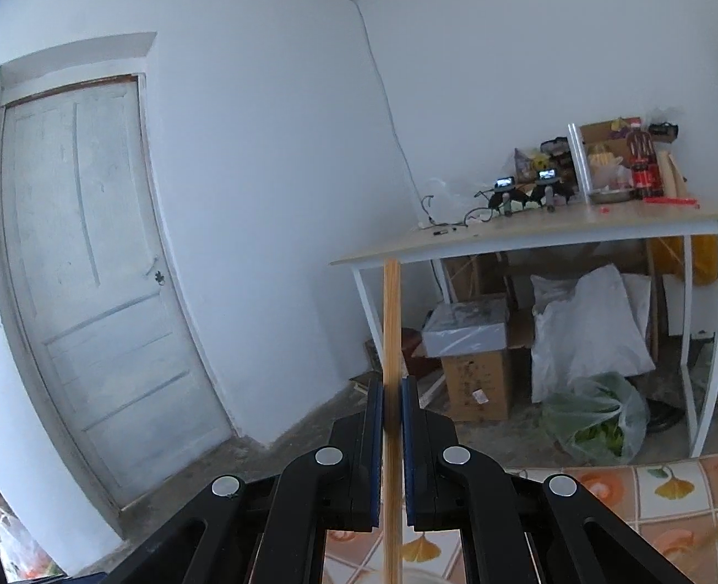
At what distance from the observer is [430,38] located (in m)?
1.798

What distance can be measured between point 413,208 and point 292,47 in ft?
4.608

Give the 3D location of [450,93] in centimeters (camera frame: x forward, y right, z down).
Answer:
(187.5, 55.9, -131.0)

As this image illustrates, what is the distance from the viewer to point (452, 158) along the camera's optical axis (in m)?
2.034

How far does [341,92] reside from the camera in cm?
191.4

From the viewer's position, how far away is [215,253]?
4.568 feet

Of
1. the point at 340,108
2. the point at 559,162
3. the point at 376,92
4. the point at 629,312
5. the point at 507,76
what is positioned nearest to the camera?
the point at 629,312

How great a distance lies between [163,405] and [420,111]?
7.587ft

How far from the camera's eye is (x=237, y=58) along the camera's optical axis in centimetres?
141.7

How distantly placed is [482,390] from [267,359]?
0.958 m

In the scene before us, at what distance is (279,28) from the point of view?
62.18 inches

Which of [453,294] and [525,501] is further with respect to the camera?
[453,294]

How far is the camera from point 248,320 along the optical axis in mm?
1477

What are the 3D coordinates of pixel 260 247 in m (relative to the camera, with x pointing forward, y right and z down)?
(1.538, -0.465, -0.209)

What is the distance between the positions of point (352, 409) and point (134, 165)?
5.134 feet

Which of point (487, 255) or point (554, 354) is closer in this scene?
point (554, 354)

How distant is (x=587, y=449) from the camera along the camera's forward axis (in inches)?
27.57

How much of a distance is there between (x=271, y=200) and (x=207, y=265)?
0.455 metres

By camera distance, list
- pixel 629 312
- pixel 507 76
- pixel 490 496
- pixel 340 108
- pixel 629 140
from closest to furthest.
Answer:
pixel 490 496, pixel 629 140, pixel 629 312, pixel 507 76, pixel 340 108

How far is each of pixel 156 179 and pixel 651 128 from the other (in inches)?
91.10

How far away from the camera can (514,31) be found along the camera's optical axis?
4.717ft

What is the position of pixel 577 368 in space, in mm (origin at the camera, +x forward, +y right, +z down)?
(1059, 824, 288)
